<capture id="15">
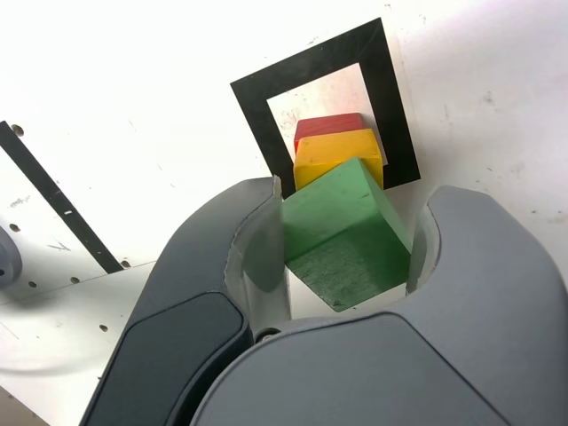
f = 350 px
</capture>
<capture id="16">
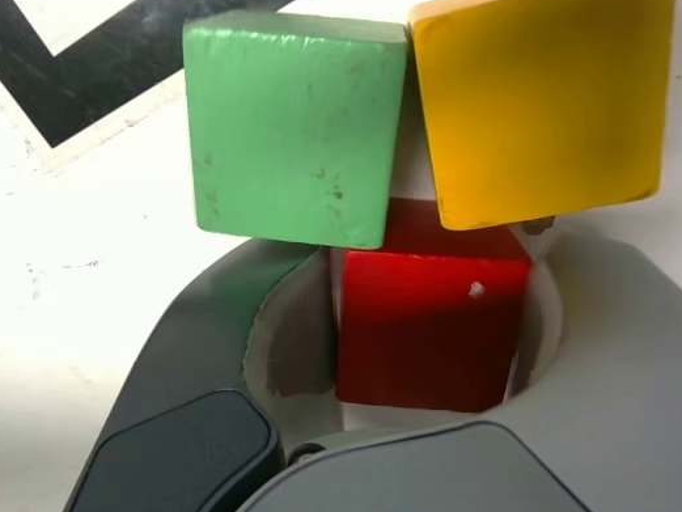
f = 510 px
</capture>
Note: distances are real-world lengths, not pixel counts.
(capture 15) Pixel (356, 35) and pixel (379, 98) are 40 mm apart.
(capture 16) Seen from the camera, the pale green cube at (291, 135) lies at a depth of 96 mm.
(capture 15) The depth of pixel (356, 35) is 199 mm.
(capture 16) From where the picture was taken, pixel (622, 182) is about 97 mm away.
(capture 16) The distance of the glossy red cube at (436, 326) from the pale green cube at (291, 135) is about 52 mm.
